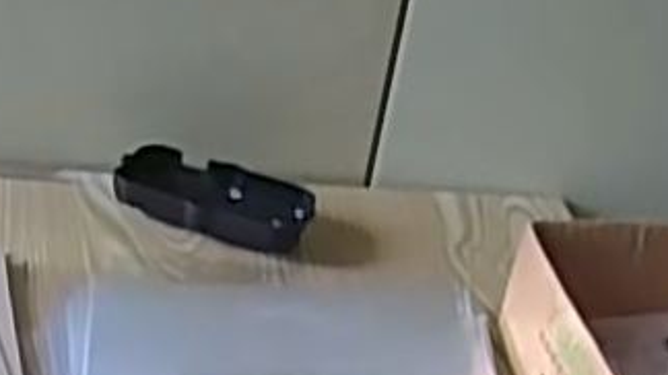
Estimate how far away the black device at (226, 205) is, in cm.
75.5
